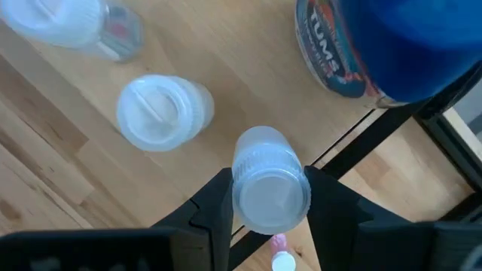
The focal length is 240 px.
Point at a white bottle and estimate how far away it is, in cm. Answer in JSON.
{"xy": [93, 26], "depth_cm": 10.5}
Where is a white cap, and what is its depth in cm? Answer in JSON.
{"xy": [166, 104], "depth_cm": 9.9}
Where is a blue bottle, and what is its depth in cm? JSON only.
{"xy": [388, 49], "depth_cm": 7.1}
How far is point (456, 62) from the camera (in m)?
0.069
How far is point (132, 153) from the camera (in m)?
0.313
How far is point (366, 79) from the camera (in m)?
0.090
